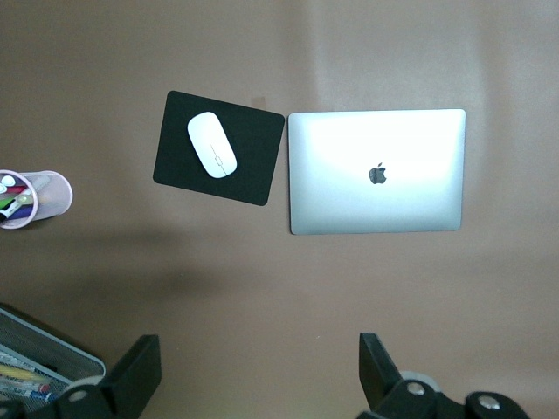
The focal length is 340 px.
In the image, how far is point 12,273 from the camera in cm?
63.1

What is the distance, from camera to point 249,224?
24.09 inches

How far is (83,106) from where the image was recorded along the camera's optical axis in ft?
1.921

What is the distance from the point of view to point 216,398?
0.663 meters

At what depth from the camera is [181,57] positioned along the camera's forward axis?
0.572 m

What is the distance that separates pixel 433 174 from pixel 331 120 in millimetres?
201

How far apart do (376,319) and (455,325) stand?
0.491 feet

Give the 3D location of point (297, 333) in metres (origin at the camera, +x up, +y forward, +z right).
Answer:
(-0.227, 0.641, 0.029)

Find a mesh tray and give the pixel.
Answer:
[39,363]

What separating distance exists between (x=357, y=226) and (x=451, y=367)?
1.108 ft

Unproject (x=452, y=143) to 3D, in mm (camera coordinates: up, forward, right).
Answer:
(120, 580, 294)

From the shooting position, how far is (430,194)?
1.943 feet

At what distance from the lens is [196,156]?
1.952 feet

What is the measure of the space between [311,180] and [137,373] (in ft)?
1.607

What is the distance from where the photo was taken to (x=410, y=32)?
0.561 m

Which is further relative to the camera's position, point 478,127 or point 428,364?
point 428,364

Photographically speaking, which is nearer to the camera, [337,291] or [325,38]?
[325,38]

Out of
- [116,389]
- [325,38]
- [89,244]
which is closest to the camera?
[116,389]
